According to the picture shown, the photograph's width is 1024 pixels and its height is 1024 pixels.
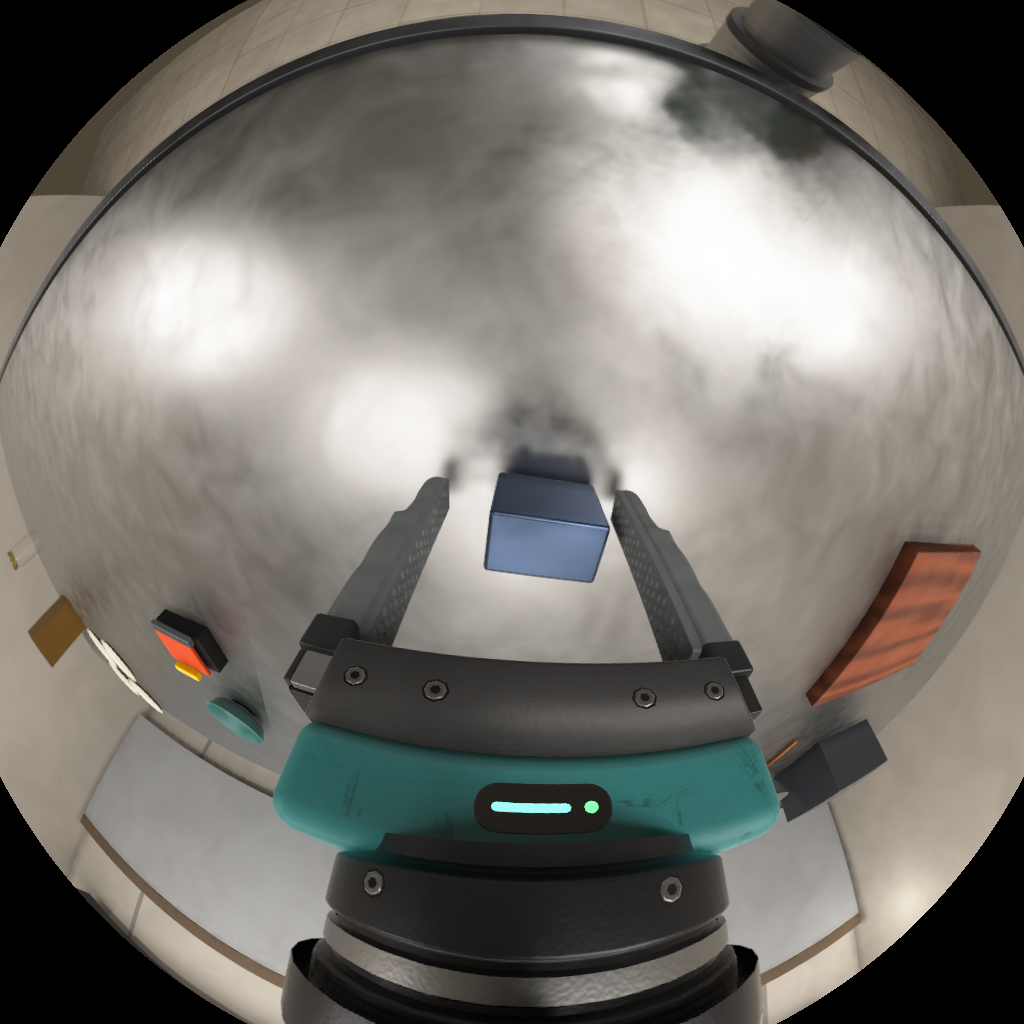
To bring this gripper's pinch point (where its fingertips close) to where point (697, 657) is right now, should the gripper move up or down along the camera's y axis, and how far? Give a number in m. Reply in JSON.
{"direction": "down", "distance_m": 0.044}

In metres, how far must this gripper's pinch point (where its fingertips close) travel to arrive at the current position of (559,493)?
0.015

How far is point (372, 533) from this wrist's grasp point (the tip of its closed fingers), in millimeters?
100

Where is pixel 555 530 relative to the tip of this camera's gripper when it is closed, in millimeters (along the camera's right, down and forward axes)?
(8, 14, -29)

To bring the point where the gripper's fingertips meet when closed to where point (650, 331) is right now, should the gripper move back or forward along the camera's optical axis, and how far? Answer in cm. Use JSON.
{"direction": "back", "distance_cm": 2.9}

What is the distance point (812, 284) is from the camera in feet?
0.366

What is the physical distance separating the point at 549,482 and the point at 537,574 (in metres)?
0.048

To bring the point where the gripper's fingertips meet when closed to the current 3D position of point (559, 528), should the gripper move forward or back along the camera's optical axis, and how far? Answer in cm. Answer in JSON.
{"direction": "back", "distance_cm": 3.0}

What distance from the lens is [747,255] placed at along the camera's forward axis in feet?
0.370

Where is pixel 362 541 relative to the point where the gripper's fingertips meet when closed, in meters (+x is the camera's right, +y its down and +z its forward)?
(-0.102, 0.025, 0.033)

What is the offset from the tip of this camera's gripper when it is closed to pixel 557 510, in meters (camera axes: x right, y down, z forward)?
(0.009, 0.006, -0.024)

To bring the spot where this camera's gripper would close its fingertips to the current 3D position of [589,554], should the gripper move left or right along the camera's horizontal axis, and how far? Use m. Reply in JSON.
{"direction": "right", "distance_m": 0.023}

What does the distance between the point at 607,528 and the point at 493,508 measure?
47mm

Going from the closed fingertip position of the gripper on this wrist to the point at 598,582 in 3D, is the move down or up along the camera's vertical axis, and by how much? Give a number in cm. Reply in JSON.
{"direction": "down", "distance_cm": 5.0}

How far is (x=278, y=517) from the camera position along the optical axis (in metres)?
0.196

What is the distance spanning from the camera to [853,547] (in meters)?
0.187

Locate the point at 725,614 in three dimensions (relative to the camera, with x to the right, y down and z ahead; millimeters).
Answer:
(159, 76, 217)

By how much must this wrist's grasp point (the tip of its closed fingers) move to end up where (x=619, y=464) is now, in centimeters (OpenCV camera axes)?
(4.5, -1.8, 0.3)

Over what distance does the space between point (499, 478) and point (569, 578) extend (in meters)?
0.058

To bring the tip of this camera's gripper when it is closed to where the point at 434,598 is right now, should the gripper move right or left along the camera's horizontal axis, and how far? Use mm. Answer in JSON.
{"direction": "left", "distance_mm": 60}
